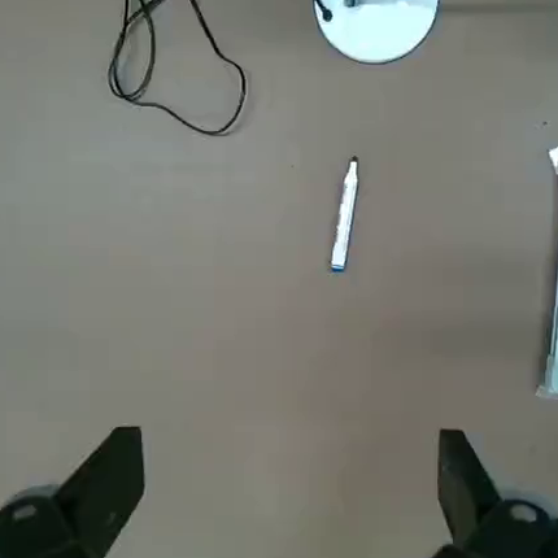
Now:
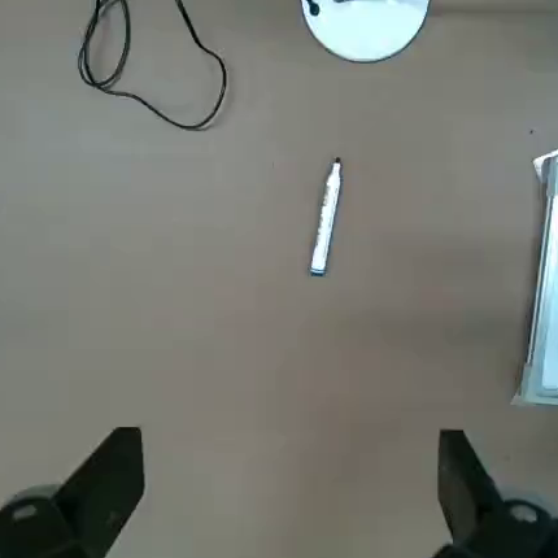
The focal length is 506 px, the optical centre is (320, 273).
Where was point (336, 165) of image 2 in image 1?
[353, 163]
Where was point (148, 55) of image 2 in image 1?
[172, 67]
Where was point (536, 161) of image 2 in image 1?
[551, 153]
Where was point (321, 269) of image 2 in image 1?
[341, 264]
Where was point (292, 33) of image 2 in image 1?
[307, 39]
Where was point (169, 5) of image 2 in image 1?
[190, 20]
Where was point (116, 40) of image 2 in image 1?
[142, 55]
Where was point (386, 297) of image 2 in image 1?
[405, 292]
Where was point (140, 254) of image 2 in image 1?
[169, 256]
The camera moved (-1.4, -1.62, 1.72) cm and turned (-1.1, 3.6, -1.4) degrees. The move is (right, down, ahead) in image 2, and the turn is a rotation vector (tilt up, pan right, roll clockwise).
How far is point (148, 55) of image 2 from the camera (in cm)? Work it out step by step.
Same point in image 1: (172, 67)
Lens distortion: small
Corrected for the turn = (172, 67) rotated by (1.1, -3.6, 1.4) degrees = (141, 47)
Disparity in y = 47 - 55 = -8 px, too small to triangulate
Depth by eye ≈ 55.5 cm
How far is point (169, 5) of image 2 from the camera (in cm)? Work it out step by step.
Same point in image 1: (190, 20)
Lens distortion: small
Corrected for the turn = (190, 20) rotated by (1.1, -3.6, 1.4) degrees = (161, -1)
Disparity in x = 161 - 169 = -8 px, too small to triangulate
Depth by eye ≈ 54.7 cm
